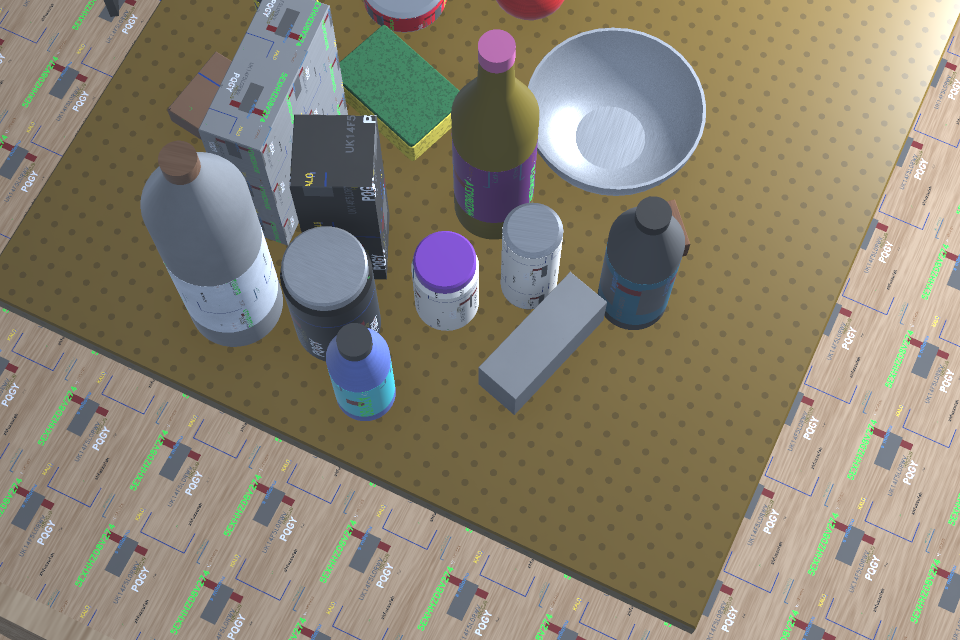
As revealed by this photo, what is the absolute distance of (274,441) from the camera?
2.31 m

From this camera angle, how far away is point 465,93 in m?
1.33

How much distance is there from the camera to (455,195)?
1.49 meters

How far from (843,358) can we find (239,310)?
1215mm

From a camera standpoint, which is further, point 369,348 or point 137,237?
point 137,237

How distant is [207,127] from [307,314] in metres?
0.18

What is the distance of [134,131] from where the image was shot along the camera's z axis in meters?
1.56

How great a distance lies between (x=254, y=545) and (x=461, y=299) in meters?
0.96

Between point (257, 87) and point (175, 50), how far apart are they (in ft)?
0.92

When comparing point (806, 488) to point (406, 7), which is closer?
point (406, 7)

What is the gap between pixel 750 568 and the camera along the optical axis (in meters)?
2.25

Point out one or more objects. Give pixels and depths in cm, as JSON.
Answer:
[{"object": "bowl", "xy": [617, 111], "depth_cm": 156.3}, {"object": "bottle", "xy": [641, 264], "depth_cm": 135.2}]

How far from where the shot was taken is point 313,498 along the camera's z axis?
89.76 inches

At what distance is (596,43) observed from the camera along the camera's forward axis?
1.54 m

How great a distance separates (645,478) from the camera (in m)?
1.44

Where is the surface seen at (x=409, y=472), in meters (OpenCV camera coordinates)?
(-0.064, 0.139, 1.442)

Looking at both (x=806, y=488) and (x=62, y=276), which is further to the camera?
(x=806, y=488)

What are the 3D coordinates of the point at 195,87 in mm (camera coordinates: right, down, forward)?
(-278, -227, 1548)
